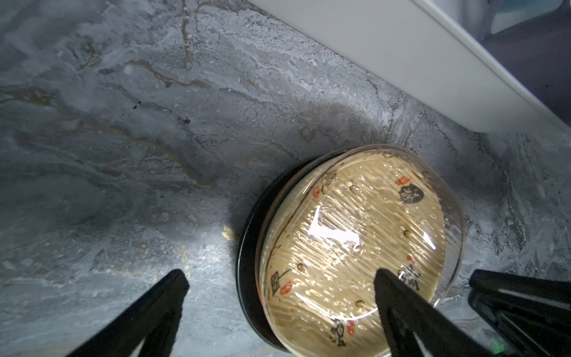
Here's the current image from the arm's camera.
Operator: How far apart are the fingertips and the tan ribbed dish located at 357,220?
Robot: The gap is 3.4 inches.
